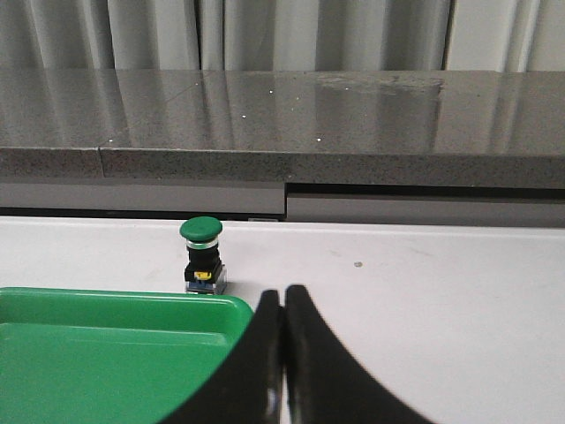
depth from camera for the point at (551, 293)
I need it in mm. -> 425 mm
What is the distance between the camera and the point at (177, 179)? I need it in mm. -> 540 mm
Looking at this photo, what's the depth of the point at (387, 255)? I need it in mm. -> 487 mm
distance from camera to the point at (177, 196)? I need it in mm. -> 564 mm
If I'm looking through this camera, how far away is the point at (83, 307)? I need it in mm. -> 384 mm
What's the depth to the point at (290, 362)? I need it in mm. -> 89 mm
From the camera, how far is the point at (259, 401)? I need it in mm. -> 66 mm
